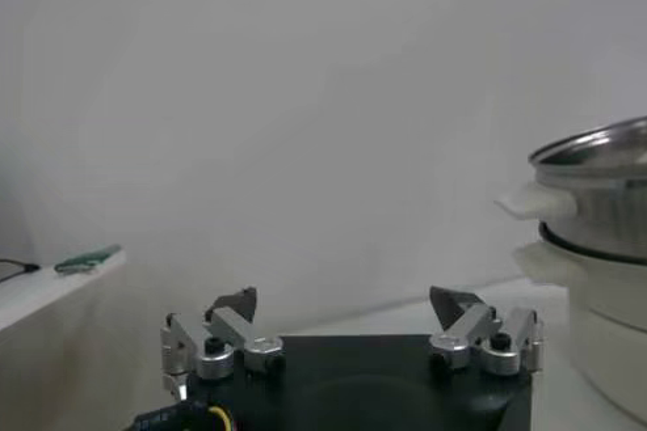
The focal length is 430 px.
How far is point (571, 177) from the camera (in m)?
0.333
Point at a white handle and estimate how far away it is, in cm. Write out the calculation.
Position in the image: (537, 202)
Endpoints: (496, 199), (575, 203)
Span in pixels = √((575 - 496)² + (203 - 199)²) = 79 px
Physical span ≈ 6.8 cm
Depth = focal length × physical span / span in pixels = 430 × 6.8 / 79 = 37.0 cm
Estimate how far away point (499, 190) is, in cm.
66.9
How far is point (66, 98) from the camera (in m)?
0.700
